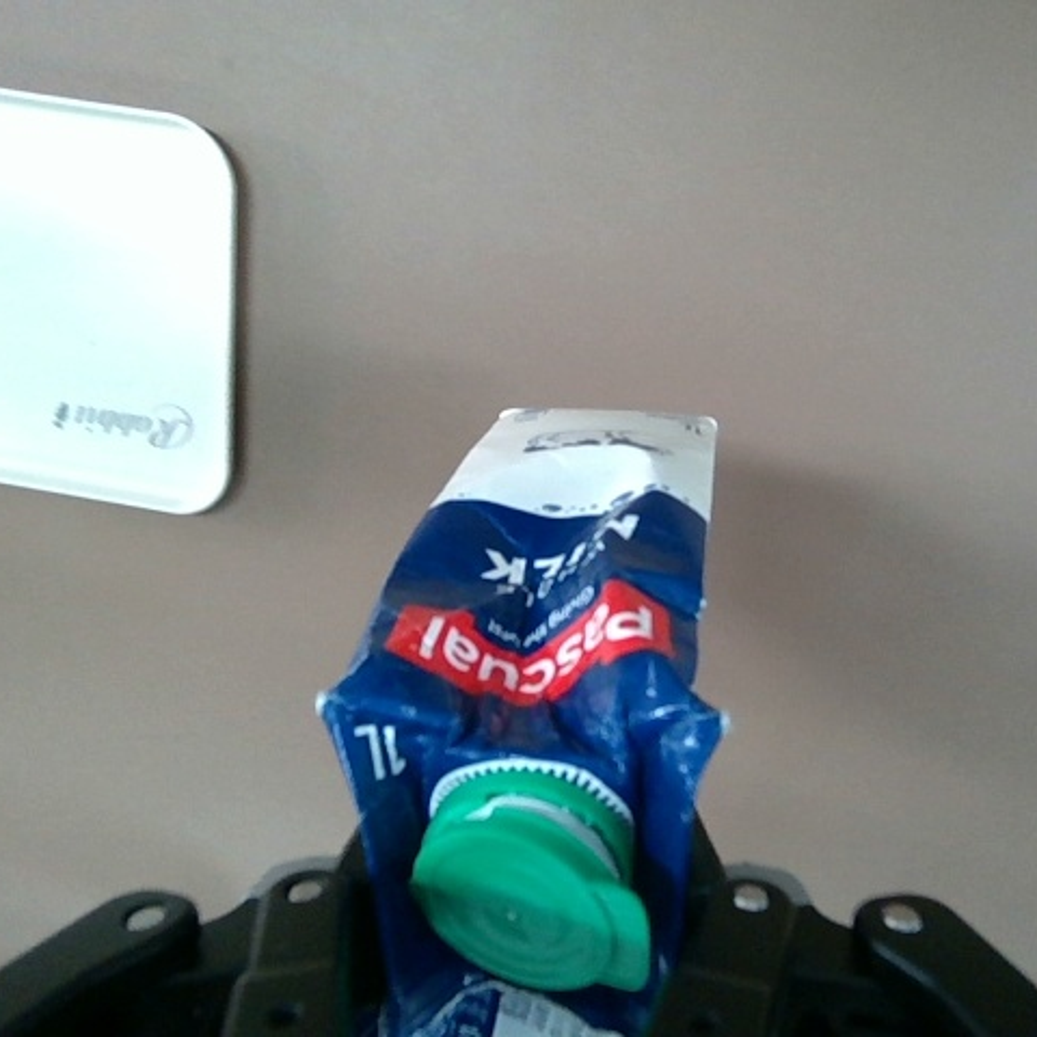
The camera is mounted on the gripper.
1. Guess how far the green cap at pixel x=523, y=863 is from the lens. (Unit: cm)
Roughly 10.0 cm
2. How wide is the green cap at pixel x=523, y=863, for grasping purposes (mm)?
Roughly 27 mm
